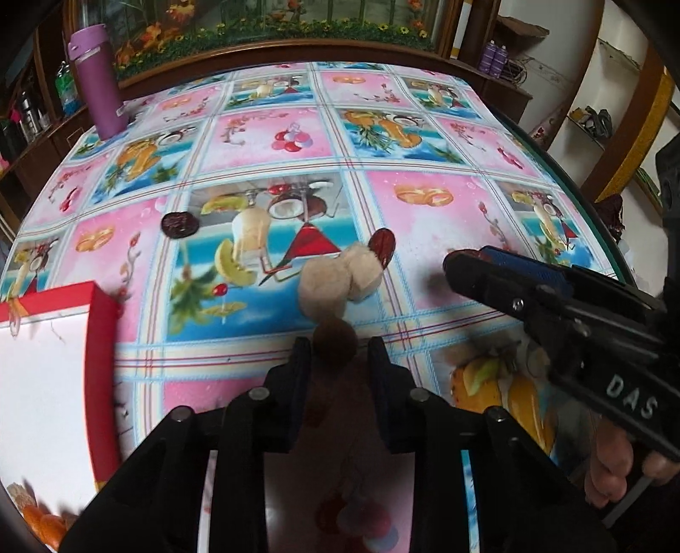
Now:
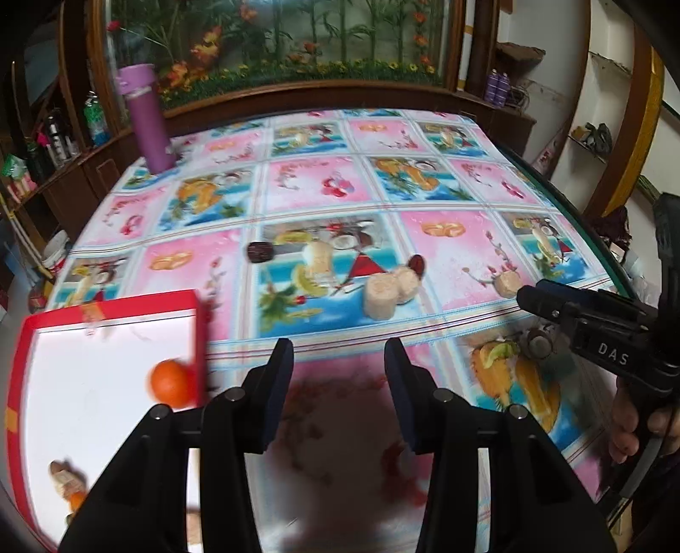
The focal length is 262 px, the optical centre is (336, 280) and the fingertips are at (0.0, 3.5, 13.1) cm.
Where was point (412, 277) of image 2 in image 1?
[371, 263]
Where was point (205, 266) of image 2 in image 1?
[124, 245]
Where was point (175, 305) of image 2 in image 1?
[75, 299]
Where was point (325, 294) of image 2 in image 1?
[252, 282]
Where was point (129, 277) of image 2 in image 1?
[57, 261]
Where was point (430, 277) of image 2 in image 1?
[401, 261]
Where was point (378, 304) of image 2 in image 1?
[316, 302]
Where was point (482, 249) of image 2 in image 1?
[474, 225]
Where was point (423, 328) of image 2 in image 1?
[386, 336]
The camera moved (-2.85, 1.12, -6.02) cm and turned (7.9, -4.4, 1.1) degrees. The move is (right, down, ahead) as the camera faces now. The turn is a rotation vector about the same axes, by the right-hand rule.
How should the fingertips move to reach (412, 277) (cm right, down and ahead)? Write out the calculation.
Same point in image 1: (371, 263)
Lens distortion: small
Corrected for the turn = (371, 263) rotated by (-7.9, 4.4, -1.1) degrees = (392, 298)
Parallax in y = 298 - 277 = 21 px
Pixels from centre = 298 - 280 = 18 px
Depth = (focal length * move down - pixels from centre * move ahead) / parallax = (262 * 1.12 - 18 * (-6.02)) / 21 = (293.44 - (-108.36)) / 21 = 401.8 / 21 = 19.1 cm
Right of the camera: about 5.7 cm
Down from the camera: about -0.2 cm
From the fingertips = (right, down, depth) - fingertips = (5.7, -0.2, 19.1) - (0.0, 3.5, 13.1) = (5.7, -3.7, 6.0) cm
Between the fingers? no
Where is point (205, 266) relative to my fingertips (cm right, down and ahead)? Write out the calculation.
Same point in image 1: (124, 245)
Lens distortion: too large to triangulate
Estimated depth: about 22.5 cm
Right of the camera: about -12.4 cm
Down from the camera: about -1.3 cm
From the fingertips = (right, down, depth) - fingertips = (-12.4, -1.3, 22.5) - (0.0, 3.5, 13.1) = (-12.4, -4.8, 9.4) cm
Between the fingers? no
